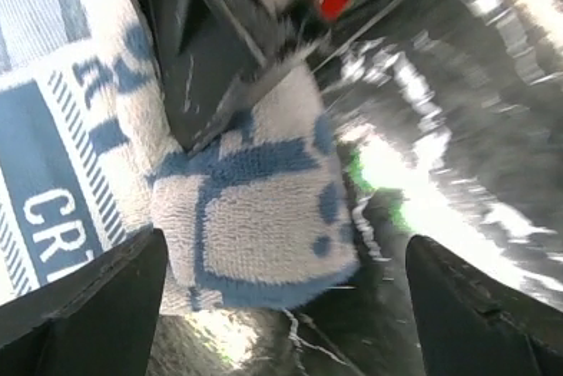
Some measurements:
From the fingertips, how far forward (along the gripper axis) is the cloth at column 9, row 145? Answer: 0.057 m.
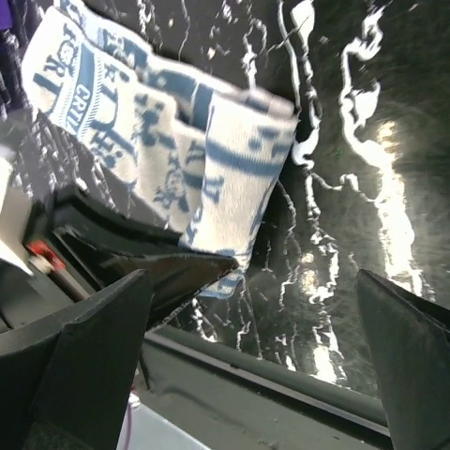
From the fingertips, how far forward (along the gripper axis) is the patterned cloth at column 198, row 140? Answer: 0.156 m.
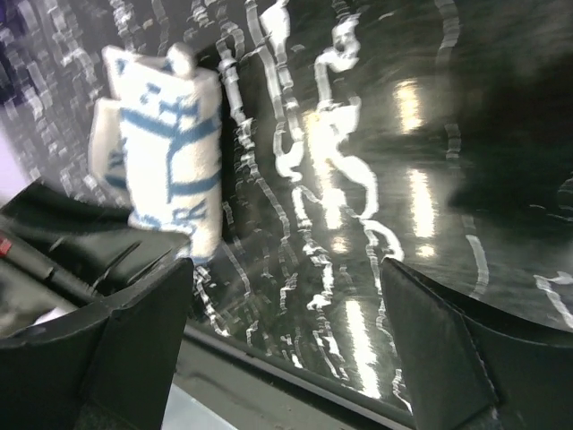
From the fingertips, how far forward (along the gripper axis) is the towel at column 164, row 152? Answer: 0.092 m.
